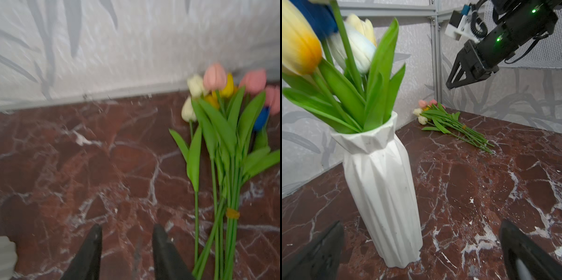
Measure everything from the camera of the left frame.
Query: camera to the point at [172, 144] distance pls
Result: Around 32.1 centimetres.
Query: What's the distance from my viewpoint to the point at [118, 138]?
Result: Around 34.2 centimetres.
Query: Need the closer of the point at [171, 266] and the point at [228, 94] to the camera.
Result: The point at [171, 266].
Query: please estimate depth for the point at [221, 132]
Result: Around 27.6 centimetres.
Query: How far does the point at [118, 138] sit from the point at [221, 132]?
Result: Around 19.4 centimetres.
